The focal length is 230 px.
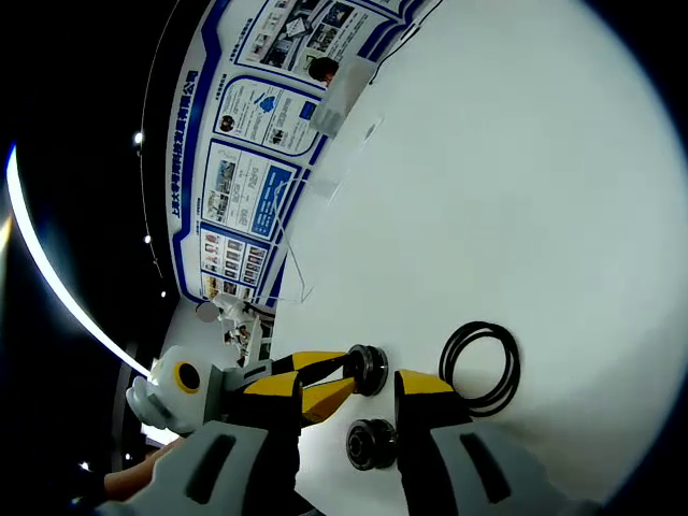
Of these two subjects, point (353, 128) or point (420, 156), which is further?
point (353, 128)

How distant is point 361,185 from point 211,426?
364mm

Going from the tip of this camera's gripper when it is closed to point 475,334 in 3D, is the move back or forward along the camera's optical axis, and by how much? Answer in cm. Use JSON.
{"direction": "back", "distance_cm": 2.2}

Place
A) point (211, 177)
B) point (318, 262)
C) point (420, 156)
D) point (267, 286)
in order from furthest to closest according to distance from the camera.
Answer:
point (267, 286) > point (211, 177) > point (318, 262) > point (420, 156)

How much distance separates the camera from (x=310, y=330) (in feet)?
1.234

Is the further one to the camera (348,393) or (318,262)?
(318,262)

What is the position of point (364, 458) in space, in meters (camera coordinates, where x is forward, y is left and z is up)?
(0.114, -0.011, -0.130)

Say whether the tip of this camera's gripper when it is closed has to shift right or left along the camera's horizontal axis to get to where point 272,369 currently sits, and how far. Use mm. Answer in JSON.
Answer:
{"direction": "left", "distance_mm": 72}

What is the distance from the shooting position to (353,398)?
0.621 ft

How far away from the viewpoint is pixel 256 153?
1.958 m

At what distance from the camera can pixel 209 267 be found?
311.3 centimetres

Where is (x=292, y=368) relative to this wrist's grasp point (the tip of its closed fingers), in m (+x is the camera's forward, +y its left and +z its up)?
(0.051, 0.052, -0.025)

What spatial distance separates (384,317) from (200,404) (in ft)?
0.575

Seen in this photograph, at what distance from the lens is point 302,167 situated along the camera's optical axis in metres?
2.149

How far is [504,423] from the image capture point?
2.63 inches

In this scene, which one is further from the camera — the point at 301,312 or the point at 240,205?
the point at 240,205

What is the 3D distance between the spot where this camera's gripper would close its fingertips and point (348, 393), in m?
0.044

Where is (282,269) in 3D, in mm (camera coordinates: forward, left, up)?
(3259, 979, -40)

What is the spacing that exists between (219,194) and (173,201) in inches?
29.46

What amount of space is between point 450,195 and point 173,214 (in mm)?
3323

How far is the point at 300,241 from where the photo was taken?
0.781 meters

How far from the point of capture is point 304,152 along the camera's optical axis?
202.3cm

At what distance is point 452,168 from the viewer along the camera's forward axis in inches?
6.33

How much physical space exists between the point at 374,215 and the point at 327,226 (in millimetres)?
229

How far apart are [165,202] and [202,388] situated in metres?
3.198

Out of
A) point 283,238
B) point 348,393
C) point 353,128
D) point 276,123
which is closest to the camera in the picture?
point 348,393

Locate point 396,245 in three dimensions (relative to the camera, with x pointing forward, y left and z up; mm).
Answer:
(210, -45, 20)
